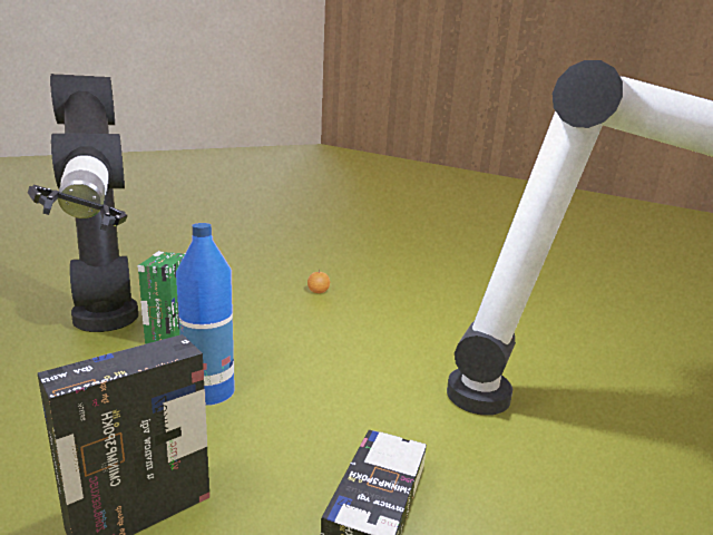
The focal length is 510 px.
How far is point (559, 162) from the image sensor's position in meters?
0.750

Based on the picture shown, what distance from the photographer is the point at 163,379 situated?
1.946ft

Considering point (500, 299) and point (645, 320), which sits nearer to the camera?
point (500, 299)

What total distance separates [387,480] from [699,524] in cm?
42.9

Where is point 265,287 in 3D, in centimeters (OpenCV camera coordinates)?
(-25.2, 5.4, 141.5)

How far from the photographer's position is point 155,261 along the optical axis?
1046 millimetres

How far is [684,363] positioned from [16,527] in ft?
4.102

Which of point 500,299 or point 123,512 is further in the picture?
point 500,299

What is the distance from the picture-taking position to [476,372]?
88.9cm

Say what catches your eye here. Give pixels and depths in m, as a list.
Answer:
- box (159, 295): 1.038 m
- bottle (207, 311): 0.830 m

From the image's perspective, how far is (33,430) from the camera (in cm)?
80.0

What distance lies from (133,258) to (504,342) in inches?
46.78

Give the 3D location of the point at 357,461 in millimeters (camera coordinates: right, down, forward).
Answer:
(1, 273, 716)

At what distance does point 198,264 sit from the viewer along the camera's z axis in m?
0.813

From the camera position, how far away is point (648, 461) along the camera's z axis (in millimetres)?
809

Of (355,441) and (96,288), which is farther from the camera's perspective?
(96,288)

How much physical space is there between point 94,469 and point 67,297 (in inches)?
33.31

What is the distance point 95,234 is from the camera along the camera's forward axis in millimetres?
1099
